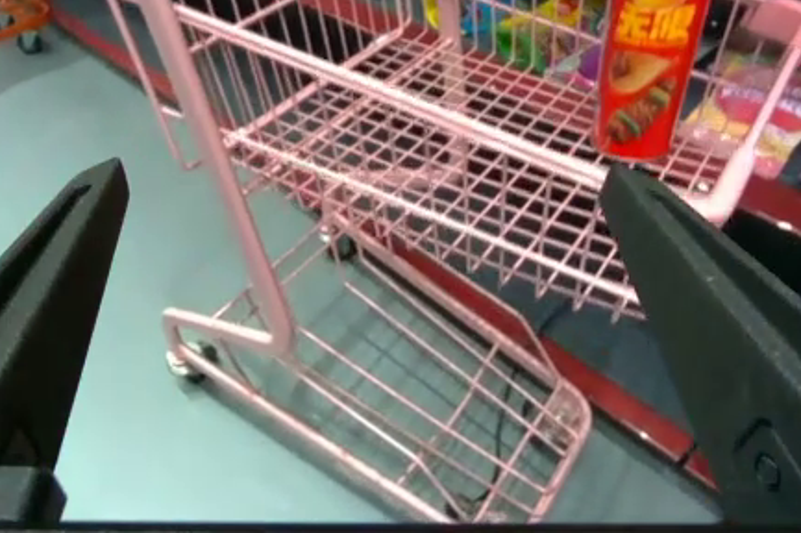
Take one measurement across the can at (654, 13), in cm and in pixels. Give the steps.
Real span ≈ 6.6 cm
Edges: (611, 1), (702, 26)
Span in the image = √((702 − 611)² + (26 − 1)²) = 94 px
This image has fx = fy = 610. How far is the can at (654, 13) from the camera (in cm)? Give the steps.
Distance from the camera = focal length × real span ÷ span in the image = 610 × 6.6 ÷ 94 = 42.8 cm
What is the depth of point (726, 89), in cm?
71.4
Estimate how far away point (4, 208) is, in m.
1.427
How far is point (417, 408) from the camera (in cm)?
96.5
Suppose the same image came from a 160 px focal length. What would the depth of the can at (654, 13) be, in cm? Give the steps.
Distance from the camera = focal length × real span ÷ span in the image = 160 × 6.6 ÷ 94 = 11.2 cm
